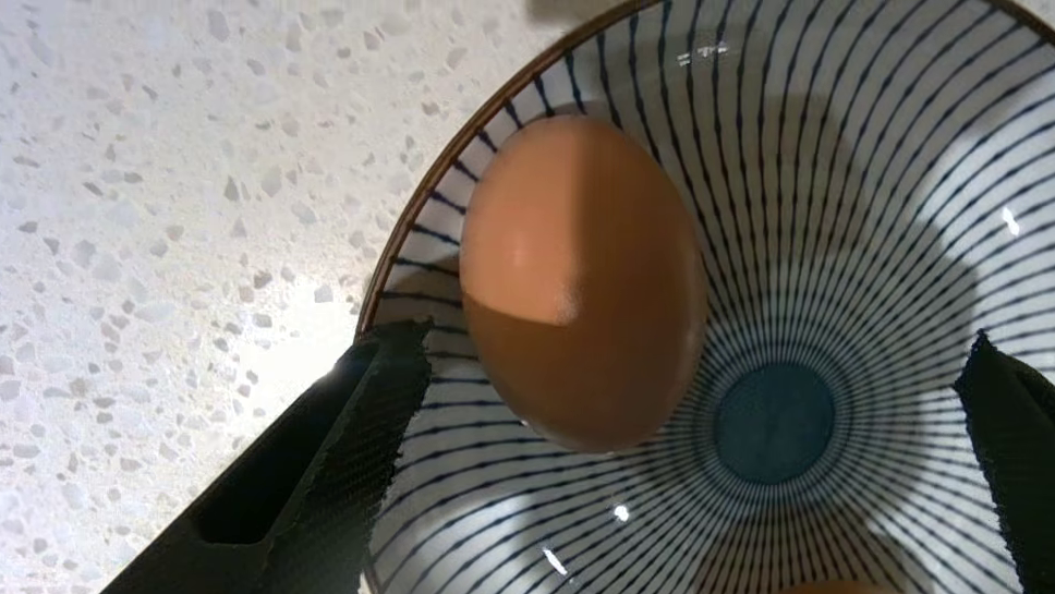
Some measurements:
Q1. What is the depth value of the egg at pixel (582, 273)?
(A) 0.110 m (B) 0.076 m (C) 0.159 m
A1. (A) 0.110 m

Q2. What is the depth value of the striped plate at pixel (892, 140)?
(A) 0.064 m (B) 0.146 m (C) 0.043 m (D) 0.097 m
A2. (B) 0.146 m

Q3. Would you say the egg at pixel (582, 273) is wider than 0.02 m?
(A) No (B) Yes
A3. (B) Yes

